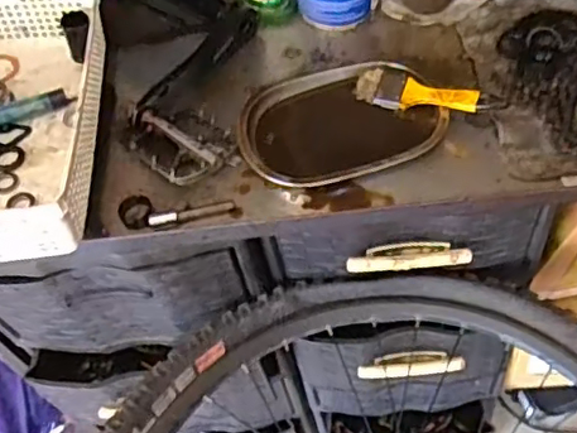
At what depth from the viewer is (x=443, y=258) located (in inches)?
31.33

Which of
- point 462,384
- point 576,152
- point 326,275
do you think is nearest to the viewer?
point 576,152

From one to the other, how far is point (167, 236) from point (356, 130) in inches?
20.94

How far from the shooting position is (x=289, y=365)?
1231 millimetres

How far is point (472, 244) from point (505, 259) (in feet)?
0.228

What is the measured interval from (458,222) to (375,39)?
9.94 inches

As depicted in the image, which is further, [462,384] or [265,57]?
[462,384]

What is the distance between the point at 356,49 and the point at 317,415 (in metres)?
0.695

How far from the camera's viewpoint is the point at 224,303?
85.9cm

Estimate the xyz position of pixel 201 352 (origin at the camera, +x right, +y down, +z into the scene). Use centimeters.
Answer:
(-9.8, 15.5, 84.1)

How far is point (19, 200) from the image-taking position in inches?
29.14

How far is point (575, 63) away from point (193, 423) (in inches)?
33.39

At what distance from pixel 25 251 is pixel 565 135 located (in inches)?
21.38

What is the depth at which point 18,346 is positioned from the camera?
3.130ft

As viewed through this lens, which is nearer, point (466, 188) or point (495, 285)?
point (466, 188)

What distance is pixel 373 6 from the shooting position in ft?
2.830

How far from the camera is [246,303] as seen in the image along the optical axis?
0.864m

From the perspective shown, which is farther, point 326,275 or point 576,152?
point 326,275

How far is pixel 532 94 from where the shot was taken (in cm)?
76.2

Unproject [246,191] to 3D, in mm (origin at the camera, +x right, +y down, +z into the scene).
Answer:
(-42, -26, 749)

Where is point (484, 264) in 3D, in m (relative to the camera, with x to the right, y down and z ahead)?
(0.236, 0.058, 0.849)

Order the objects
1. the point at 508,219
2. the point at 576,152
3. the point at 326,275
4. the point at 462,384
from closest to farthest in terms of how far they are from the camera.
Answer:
1. the point at 576,152
2. the point at 508,219
3. the point at 326,275
4. the point at 462,384

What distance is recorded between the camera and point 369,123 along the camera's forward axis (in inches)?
46.35
